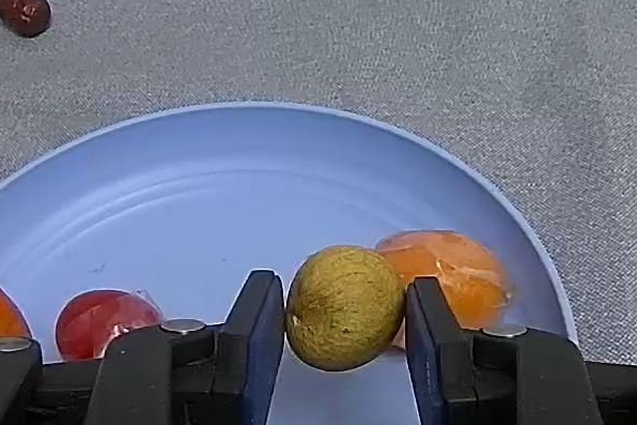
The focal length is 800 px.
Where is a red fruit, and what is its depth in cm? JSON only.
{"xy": [94, 314], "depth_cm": 20.5}
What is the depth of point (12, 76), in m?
0.345
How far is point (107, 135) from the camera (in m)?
0.268
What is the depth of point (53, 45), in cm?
36.4
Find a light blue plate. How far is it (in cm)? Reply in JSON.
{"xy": [166, 208], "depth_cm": 26.8}
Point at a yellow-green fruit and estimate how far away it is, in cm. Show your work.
Pixel: (343, 299)
Endpoints: (344, 246), (344, 369)
Size in the image = 369 − 246 = 123 px
Physical size ≈ 2.3 cm
Distance = focal length × physical size / size in the image = 800 × 2.3 / 123 = 15.0 cm
